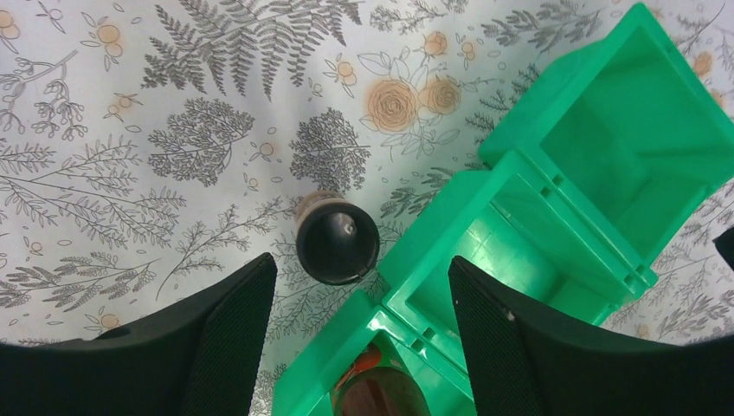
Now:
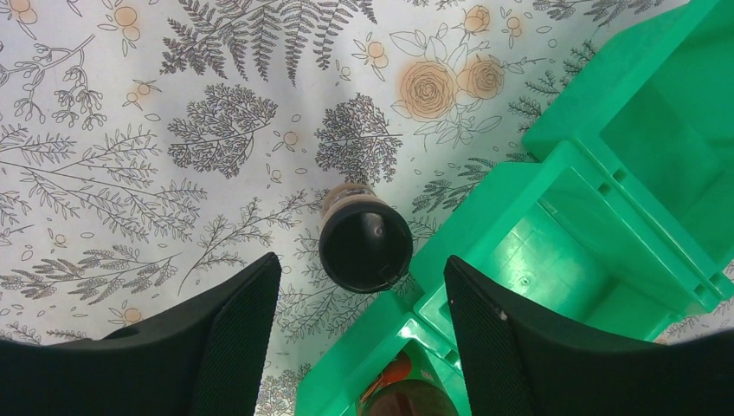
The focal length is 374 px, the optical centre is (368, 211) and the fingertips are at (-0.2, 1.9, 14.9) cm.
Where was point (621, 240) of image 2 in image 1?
[564, 238]
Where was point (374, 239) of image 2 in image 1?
[345, 236]
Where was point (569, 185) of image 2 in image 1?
[517, 189]
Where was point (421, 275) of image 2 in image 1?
[389, 274]
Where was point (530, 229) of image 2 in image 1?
[487, 231]
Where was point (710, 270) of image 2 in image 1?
[636, 262]
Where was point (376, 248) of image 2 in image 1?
[348, 243]
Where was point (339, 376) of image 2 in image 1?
[314, 371]
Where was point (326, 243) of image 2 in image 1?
[303, 244]
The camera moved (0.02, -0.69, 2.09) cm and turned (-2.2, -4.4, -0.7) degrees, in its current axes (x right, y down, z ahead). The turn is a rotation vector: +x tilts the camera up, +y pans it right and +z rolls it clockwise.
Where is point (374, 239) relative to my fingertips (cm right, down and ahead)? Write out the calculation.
Same point in image 1: (345, 236)
Lens distortion: small
With the camera's turn undone = (345, 236) rotated by (2.2, 4.4, 0.7) degrees = (374, 221)
Disparity in y = 221 - 239 = -18 px
Pixels from centre = 221 - 211 = 10 px
Depth = (focal length · move down - pixels from centre · move ahead) / disparity = (374 · (-0.69) - 10 · 2.09) / (-18) = (-258.06 - 20.9) / (-18) = -278.96 / (-18) = 15.5 cm
Right of the camera = (x - centre x) · depth / focal length = (374 - 368) · 15.5 / 374 = 0.2 cm
Down from the camera = (y - centre y) · depth / focal length = (239 - 211) · 15.5 / 374 = 1.2 cm
Offset = (right, down, depth) - fingertips = (0.2, 1.2, 15.5) - (-0.2, 1.9, 14.9) = (0.4, -0.7, 0.6) cm
If I closed now, would that point be between the fingertips? maybe
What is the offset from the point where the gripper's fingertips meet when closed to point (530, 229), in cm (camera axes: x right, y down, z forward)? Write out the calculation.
Same point in image 1: (487, 231)
Lens distortion: small
With the camera's turn undone = (487, 231) rotated by (2.2, 4.4, 0.7) degrees = (519, 219)
Disparity in x = 519 - 530 = -11 px
Pixels from centre = 519 - 368 = 151 px
Depth = (focal length · move right - pixels from centre · move ahead) / disparity = (374 · 0.02 - 151 · 2.09) / (-11) = (7.48 - 315.59) / (-11) = -308.11 / (-11) = 28.0 cm
Right of the camera = (x - centre x) · depth / focal length = (530 - 368) · 28.0 / 374 = 12.1 cm
Down from the camera = (y - centre y) · depth / focal length = (229 - 211) · 28.0 / 374 = 1.3 cm
Offset = (right, down, depth) - fingertips = (12.1, 1.3, 28.0) - (-0.2, 1.9, 14.9) = (12.3, -0.6, 13.1) cm
If I closed now, would that point be between the fingertips? no
